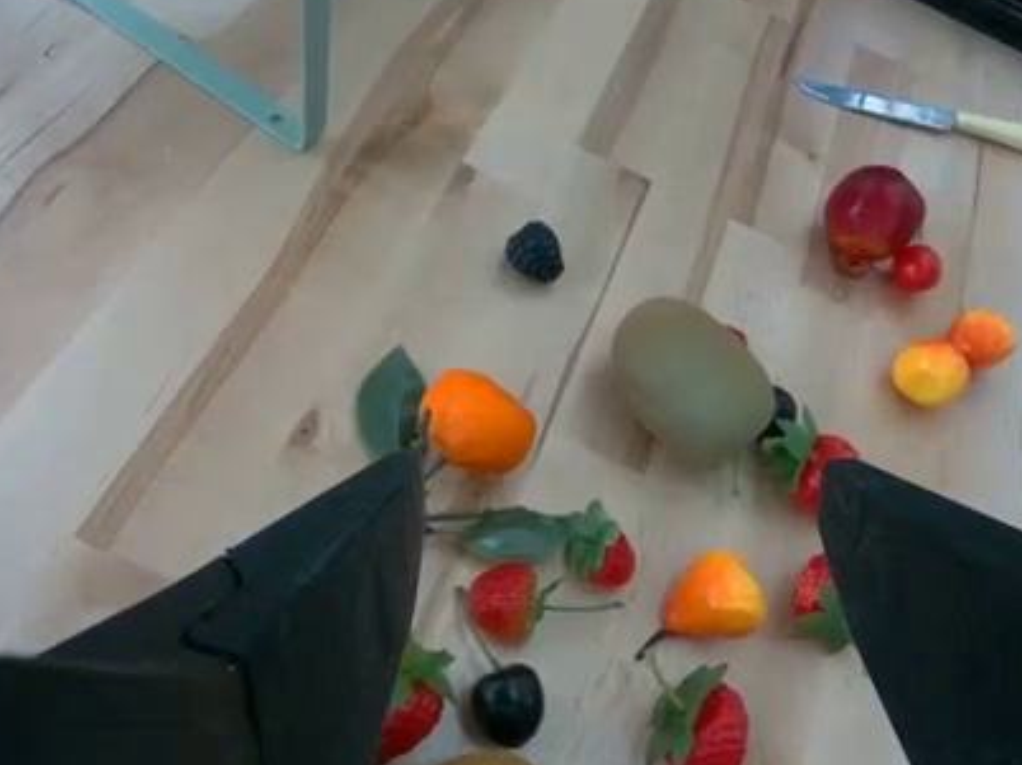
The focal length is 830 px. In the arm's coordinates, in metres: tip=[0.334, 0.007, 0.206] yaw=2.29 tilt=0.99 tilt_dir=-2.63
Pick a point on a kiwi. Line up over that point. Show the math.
Kiwi: pixel (692, 379)
Going straight down, the gripper lands at: (417, 731)
Offset right in the image ≈ 0.091 m
Offset up in the image ≈ 0.125 m
Image right, in the arm's axes = (cos(yaw), sin(yaw)) = (cos(2.29), sin(2.29)) = (-0.659, 0.752)
Image up, in the arm's axes = (-sin(yaw), cos(yaw)) = (-0.752, -0.659)
Move = offset right · image right + offset up · image up = 0.091 · (-0.659, 0.752) + 0.125 · (-0.752, -0.659) = (-0.154, -0.014) m
Goal = tip + move = (0.334, 0.007) + (-0.154, -0.014) = (0.180, -0.007) m
Distance to move = √((-0.154)² + (-0.014)²) = 0.155 m
Lined up before the move (within 0.02 m)? 0.155 ≥ 0.02, so no
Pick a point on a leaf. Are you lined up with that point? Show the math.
Leaf: pixel (395, 385)
Going straight down, the gripper lands at: (417, 731)
Offset right in the image ≈ -0.018 m
Offset up in the image ≈ 0.125 m
Image right, in the arm's axes = (cos(yaw), sin(yaw)) = (cos(2.29), sin(2.29)) = (-0.659, 0.752)
Image up, in the arm's axes = (-sin(yaw), cos(yaw)) = (-0.752, -0.659)
Move = offset right · image right + offset up · image up = -0.018 · (-0.659, 0.752) + 0.125 · (-0.752, -0.659) = (-0.082, -0.096) m
Goal = tip + move = (0.334, 0.007) + (-0.082, -0.096) = (0.252, -0.089) m
Distance to move = √((-0.082)² + (-0.096)²) = 0.126 m
Lined up (within 0.02 m)? 0.126 ≥ 0.02, so no
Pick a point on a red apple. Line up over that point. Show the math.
Red apple: pixel (875, 202)
Going straight down, the gripper lands at: (417, 731)
Offset right in the image ≈ 0.197 m
Offset up in the image ≈ 0.242 m
Image right, in the arm's axes = (cos(yaw), sin(yaw)) = (cos(2.29), sin(2.29)) = (-0.659, 0.752)
Image up, in the arm's axes = (-sin(yaw), cos(yaw)) = (-0.752, -0.659)
Move = offset right · image right + offset up · image up = 0.197 · (-0.659, 0.752) + 0.242 · (-0.752, -0.659) = (-0.312, -0.011) m
Goal = tip + move = (0.334, 0.007) + (-0.312, -0.011) = (0.022, -0.004) m
Distance to move = √((-0.312)² + (-0.011)²) = 0.312 m
Lined up before the move (within 0.02 m)? 0.312 ≥ 0.02, so no
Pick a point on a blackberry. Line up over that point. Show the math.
Blackberry: pixel (530, 247)
Going straight down, the gripper lands at: (417, 731)
Offset right in the image ≈ 0.030 m
Offset up in the image ≈ 0.193 m
Image right, in the arm's axes = (cos(yaw), sin(yaw)) = (cos(2.29), sin(2.29)) = (-0.659, 0.752)
Image up, in the arm's axes = (-sin(yaw), cos(yaw)) = (-0.752, -0.659)
Move = offset right · image right + offset up · image up = 0.030 · (-0.659, 0.752) + 0.193 · (-0.752, -0.659) = (-0.165, -0.105) m
Goal = tip + move = (0.334, 0.007) + (-0.165, -0.105) = (0.169, -0.098) m
Distance to move = √((-0.165)² + (-0.105)²) = 0.196 m
Lined up before the move (within 0.02 m)? 0.196 ≥ 0.02, so no
